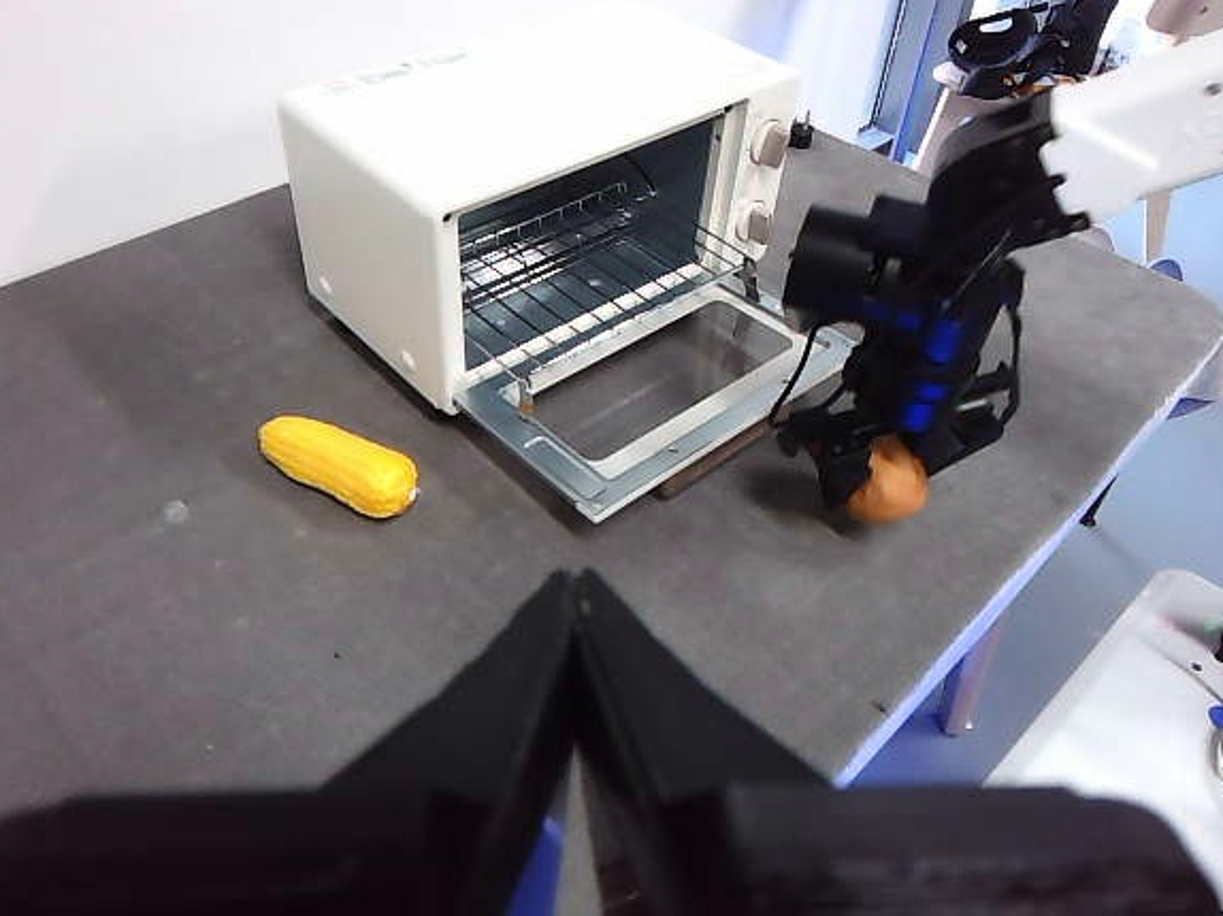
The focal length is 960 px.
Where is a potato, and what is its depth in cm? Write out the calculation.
Pixel: (889, 488)
Edge pixels: (877, 522), (909, 450)
Span in pixels = sqrt((909 - 877)**2 + (522 - 450)**2) = 79 px
Actual span ~ 5.3 cm
Distance = focal length * actual span / span in pixels = 960 * 5.3 / 79 = 64.4 cm
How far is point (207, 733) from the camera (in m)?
0.55
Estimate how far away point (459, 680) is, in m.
0.10
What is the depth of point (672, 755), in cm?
8.2
